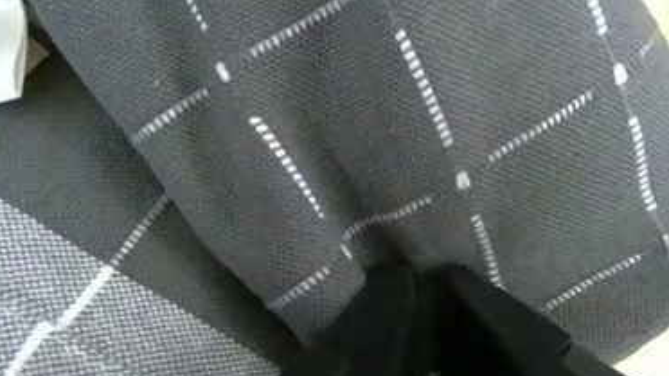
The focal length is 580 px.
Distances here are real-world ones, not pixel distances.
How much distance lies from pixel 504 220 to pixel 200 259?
2.18 inches

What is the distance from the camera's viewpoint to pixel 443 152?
98 millimetres

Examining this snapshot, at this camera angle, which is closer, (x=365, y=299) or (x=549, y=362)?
(x=549, y=362)

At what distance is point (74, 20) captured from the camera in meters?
0.10

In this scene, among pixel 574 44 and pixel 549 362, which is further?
pixel 574 44

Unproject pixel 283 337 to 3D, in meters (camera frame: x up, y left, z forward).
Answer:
(-0.028, 0.009, 0.109)

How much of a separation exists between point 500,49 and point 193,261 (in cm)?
6.6

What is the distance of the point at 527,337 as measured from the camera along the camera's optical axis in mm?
73

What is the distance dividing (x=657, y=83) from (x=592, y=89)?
0.01m

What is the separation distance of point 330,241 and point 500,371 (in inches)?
1.64

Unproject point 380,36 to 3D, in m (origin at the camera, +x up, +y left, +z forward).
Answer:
(0.025, -0.008, 0.095)

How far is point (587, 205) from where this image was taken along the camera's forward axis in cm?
10.2

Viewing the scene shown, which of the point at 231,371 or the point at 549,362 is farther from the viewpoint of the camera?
the point at 231,371

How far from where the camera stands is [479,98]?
98 millimetres

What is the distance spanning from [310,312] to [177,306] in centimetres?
2.4

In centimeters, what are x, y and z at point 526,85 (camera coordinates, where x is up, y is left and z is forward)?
(1.8, -3.3, 9.8)

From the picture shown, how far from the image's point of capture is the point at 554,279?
0.342 feet

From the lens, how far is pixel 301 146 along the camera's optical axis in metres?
0.10

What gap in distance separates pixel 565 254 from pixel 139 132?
7.9cm

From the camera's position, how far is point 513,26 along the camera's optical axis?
97mm

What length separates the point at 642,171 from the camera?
102 millimetres
